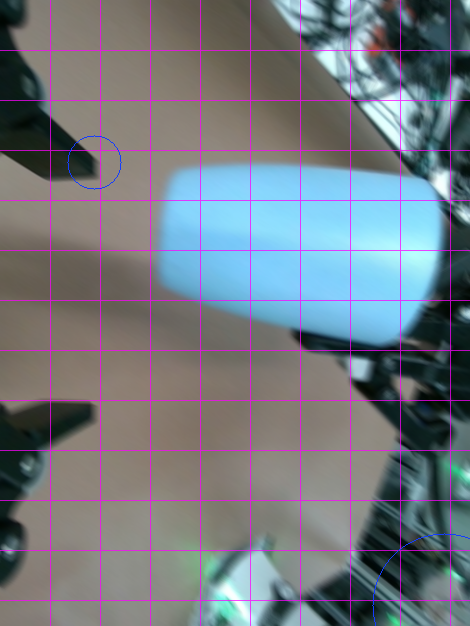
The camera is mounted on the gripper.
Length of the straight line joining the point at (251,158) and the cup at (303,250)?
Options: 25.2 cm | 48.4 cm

48.4 cm

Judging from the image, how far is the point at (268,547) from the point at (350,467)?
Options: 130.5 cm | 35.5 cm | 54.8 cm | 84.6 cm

35.5 cm

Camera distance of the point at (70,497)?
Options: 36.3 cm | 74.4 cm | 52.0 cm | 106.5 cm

52.0 cm

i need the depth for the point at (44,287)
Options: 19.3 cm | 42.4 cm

42.4 cm

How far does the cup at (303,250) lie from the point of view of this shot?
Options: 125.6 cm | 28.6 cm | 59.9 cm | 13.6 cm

13.6 cm

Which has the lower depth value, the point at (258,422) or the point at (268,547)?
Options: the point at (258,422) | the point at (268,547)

the point at (258,422)

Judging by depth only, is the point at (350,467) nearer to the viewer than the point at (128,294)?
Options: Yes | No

No

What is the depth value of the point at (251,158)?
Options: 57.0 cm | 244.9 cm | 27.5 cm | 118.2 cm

57.0 cm

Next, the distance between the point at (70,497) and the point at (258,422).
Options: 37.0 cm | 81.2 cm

37.0 cm

